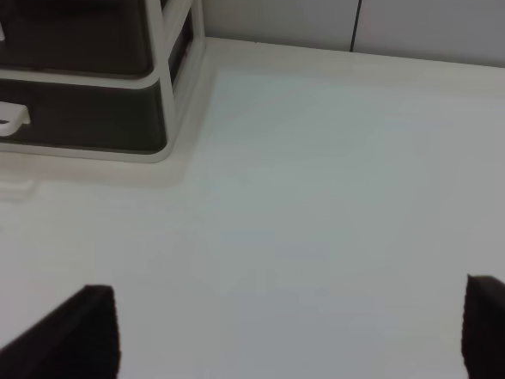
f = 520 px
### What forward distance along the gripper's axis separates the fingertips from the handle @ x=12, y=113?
336 mm more.

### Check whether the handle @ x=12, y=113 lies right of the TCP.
No.

